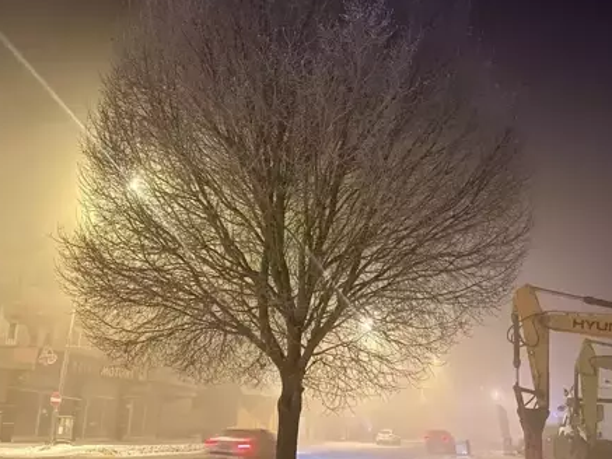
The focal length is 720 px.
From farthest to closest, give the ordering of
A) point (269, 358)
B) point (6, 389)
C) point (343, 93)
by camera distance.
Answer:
point (6, 389), point (269, 358), point (343, 93)

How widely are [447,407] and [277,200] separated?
7636 cm

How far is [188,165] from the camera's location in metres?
8.68

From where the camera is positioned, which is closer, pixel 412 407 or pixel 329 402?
pixel 329 402

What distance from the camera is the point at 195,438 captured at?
4836cm

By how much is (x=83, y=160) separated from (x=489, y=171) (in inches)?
226

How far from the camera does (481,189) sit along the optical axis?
30.4 ft

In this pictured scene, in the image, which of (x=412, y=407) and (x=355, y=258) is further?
(x=412, y=407)

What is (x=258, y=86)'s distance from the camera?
8508mm

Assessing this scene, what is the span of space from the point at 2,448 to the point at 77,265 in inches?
960

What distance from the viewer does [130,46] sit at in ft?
31.1

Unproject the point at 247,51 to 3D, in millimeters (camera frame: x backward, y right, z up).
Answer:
(-8785, -724, 2199)

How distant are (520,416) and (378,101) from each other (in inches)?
491

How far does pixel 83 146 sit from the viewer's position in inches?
388

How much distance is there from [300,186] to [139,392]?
39297 mm

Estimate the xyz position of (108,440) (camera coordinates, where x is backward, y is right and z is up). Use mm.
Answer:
(-40211, -10925, -11637)

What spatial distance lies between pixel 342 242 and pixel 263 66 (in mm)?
2401

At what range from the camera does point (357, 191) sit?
349 inches

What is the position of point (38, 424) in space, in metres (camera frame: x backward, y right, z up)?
(-38.48, -14.18, -10.34)

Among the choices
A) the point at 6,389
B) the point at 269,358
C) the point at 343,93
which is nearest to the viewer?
the point at 343,93

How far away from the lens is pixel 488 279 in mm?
9662

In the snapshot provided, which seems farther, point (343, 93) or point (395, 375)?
point (395, 375)

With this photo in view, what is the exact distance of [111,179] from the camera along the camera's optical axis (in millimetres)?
9164
